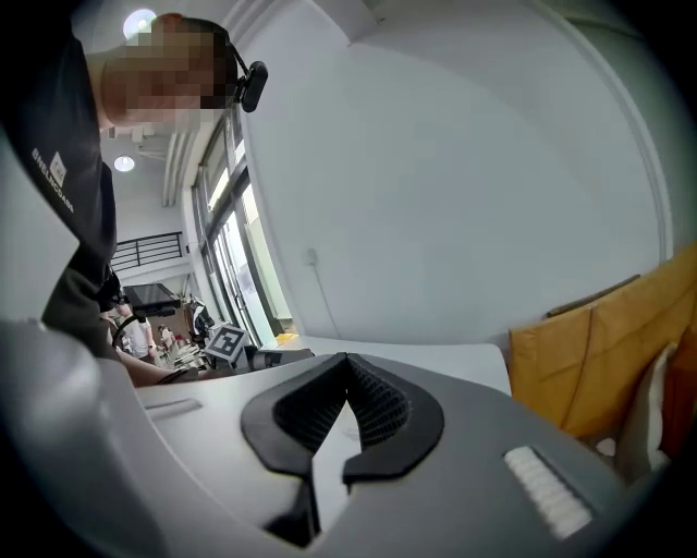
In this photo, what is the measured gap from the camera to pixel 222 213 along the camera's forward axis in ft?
6.86

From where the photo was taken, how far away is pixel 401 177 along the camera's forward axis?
0.61 meters

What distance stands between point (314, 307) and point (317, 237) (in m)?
0.45

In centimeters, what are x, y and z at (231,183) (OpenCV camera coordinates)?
(-154.0, -115.9, 175.2)

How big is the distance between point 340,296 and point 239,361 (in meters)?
0.70

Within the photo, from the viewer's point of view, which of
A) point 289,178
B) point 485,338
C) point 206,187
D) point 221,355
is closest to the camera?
point 221,355

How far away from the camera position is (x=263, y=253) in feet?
6.01

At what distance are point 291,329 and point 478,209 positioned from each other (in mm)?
2073

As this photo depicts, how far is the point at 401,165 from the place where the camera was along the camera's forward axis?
59.9 cm

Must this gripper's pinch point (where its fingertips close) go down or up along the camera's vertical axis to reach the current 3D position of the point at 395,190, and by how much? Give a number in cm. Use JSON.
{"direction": "up", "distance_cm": 39.5}

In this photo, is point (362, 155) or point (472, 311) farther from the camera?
point (362, 155)

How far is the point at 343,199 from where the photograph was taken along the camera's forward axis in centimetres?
77.1

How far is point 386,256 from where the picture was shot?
2.384 feet

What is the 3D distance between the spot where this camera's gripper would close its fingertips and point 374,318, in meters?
0.76

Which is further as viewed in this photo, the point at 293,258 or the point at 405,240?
the point at 293,258

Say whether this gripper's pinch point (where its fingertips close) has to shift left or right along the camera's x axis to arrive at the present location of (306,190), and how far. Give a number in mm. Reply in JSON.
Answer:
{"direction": "left", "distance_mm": 234}

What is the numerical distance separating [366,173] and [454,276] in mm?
578

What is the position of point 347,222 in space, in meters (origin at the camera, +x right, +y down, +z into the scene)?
(-0.006, -0.240, 0.787)

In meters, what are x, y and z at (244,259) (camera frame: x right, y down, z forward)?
(-1.450, -0.170, 2.076)

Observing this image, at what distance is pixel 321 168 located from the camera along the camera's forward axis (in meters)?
0.79

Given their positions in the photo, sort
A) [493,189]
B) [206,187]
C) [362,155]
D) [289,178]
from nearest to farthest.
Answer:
[493,189] → [362,155] → [289,178] → [206,187]

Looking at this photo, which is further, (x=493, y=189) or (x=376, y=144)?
(x=376, y=144)

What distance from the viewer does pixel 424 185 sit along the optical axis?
57.8 cm

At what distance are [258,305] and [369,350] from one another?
2.00 metres

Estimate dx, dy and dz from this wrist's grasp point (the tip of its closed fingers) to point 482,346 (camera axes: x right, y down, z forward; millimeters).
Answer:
(454, 194, 333)

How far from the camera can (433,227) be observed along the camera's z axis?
23.53 inches

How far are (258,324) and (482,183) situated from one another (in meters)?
2.85
